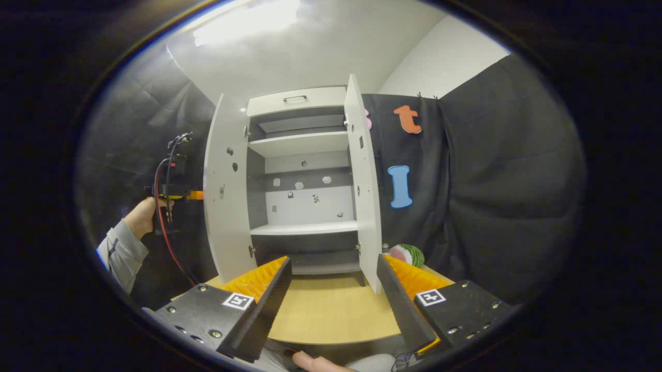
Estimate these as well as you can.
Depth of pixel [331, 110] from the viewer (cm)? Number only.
72.7
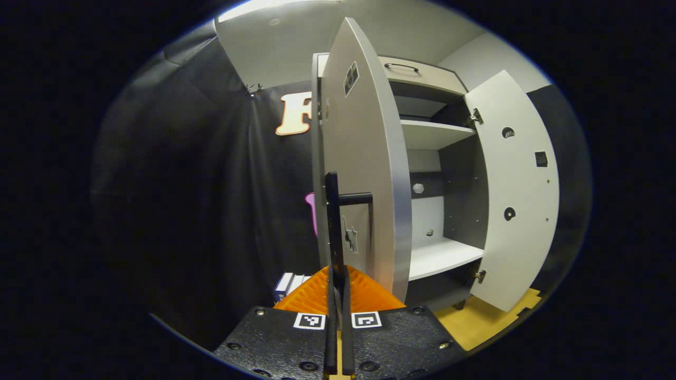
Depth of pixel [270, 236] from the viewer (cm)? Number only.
77.1
